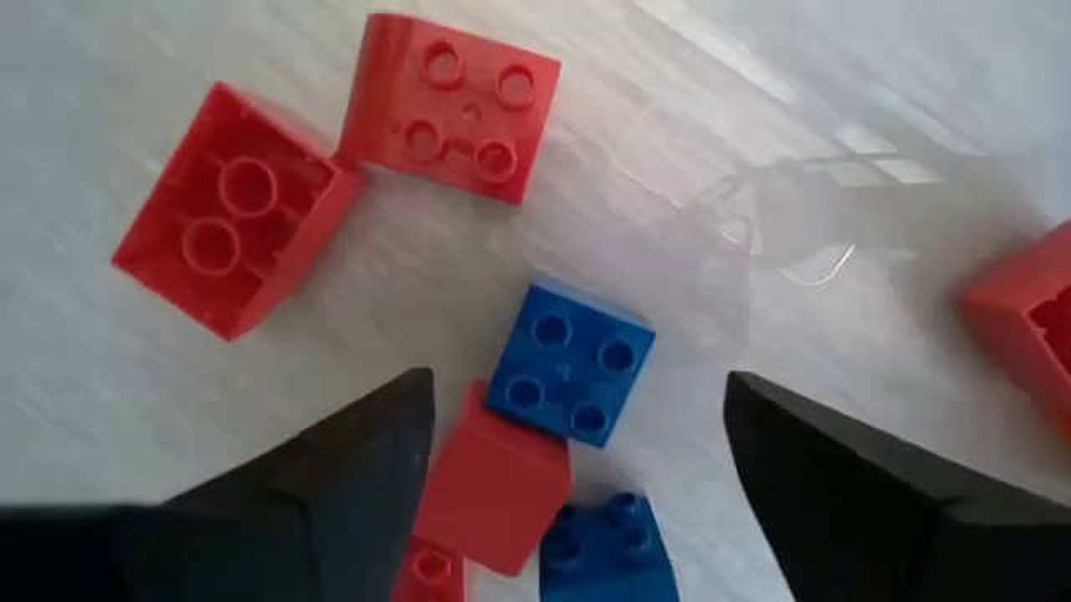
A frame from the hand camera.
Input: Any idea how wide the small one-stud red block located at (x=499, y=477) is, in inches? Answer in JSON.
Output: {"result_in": 1.2}
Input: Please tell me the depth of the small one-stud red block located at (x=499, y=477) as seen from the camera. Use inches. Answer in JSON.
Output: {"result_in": 4.9}
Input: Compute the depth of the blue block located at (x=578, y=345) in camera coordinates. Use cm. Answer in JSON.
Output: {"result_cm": 12.6}
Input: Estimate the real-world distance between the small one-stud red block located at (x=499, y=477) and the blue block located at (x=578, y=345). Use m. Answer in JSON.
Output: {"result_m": 0.035}
